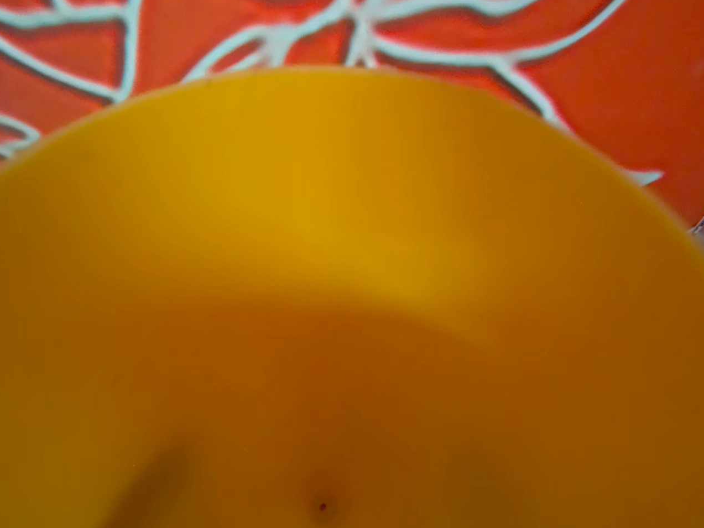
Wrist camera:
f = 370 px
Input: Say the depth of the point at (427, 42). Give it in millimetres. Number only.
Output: 167
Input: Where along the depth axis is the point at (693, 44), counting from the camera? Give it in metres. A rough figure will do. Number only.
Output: 0.18
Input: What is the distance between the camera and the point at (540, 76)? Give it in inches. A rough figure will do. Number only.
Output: 7
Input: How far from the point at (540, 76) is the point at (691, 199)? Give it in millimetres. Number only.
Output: 149
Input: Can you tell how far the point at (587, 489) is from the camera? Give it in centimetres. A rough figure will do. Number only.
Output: 4
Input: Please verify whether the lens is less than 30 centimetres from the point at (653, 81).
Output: Yes
